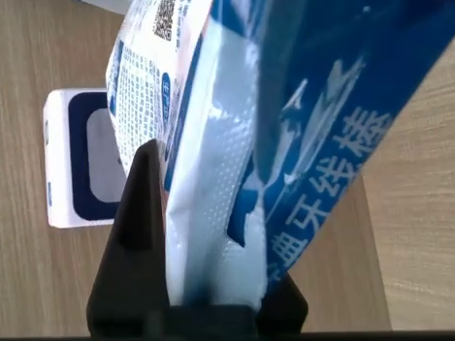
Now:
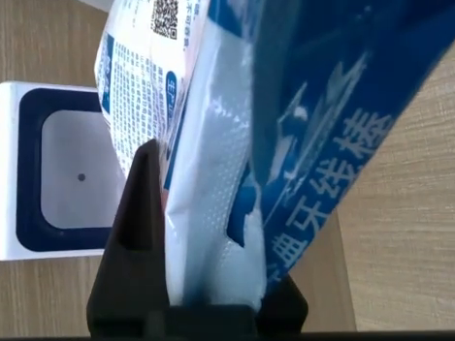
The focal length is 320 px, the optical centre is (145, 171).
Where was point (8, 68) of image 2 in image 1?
[54, 74]
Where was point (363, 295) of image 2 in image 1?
[389, 257]
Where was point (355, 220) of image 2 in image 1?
[380, 187]
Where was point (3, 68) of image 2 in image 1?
[50, 75]
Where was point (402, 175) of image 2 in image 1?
[424, 141]
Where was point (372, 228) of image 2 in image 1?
[396, 193]
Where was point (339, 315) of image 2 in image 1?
[365, 278]
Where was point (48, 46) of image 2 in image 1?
[85, 52]
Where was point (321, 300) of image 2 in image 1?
[347, 263]
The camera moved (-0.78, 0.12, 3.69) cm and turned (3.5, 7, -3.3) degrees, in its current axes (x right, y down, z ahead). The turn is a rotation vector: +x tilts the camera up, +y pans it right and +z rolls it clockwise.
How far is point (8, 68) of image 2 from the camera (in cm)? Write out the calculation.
Match in image 1: (54, 74)
Lens distortion: small
Corrected for the turn = (54, 74) rotated by (-3.5, -7, 3.3) degrees = (17, 85)
Disparity in y = 85 − 68 = 17 px
Pixels from centre = 85 − 171 = -86 px
Depth = (focal length × move down − pixels from centre × move ahead) / disparity = (320 × 0.12 − (-86) × 3.69) / 17 = (38.4 − (-317.34)) / 17 = 355.74 / 17 = 20.9 cm
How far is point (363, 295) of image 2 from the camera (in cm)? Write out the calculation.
Match in image 1: (389, 257)
Lens distortion: small
Corrected for the turn = (389, 257) rotated by (-3.5, -7, 3.3) degrees = (331, 283)
Disparity in x = 331 − 363 = -32 px
Pixels from centre = 331 − 145 = 186 px
Depth = (focal length × move right − pixels from centre × move ahead) / disparity = (320 × (-0.78) − 186 × 3.69) / (-32) = (-249.6 − 686.34) / (-32) = -935.94 / (-32) = 29.2 cm
